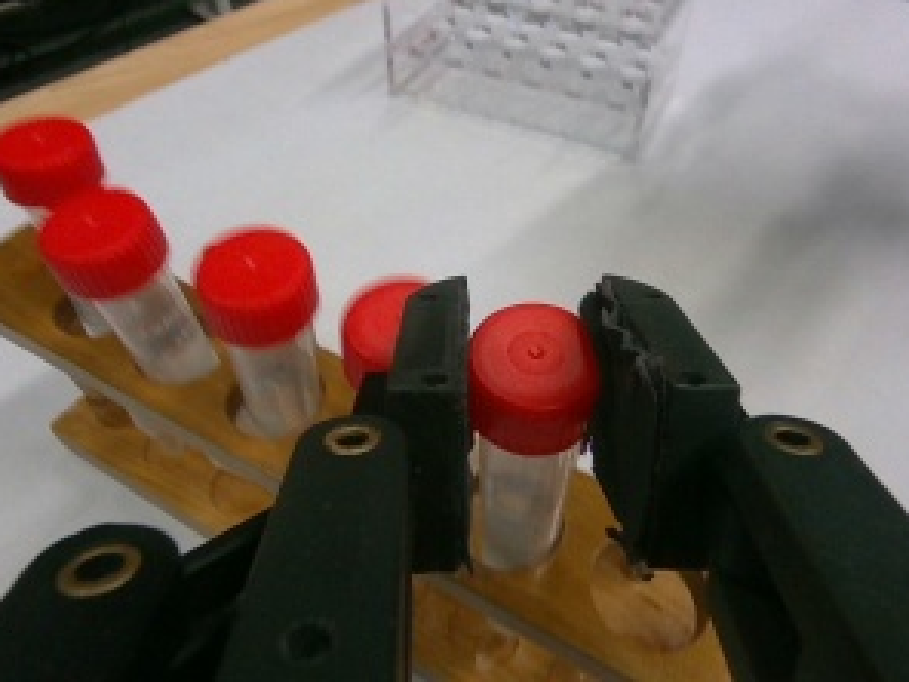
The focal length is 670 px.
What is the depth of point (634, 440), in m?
0.078
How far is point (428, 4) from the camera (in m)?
0.358
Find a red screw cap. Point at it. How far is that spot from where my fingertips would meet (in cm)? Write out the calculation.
Where the fingertips would meet: at (526, 358), depth: about 11.4 cm
Red screw cap: at (102, 238), depth: about 12.3 cm
Ahead = object depth - fingertip depth = 12.3 - 11.4 = 0.9 cm
Right of the fingertips: about -7.7 cm
Down from the fingertips: about -2.2 cm
Distance = sqrt(ahead^2 + right^2 + down^2) = sqrt(0.9^2 + (-7.7)^2 + (-2.2)^2) = 8.1 cm
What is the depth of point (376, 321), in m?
0.104
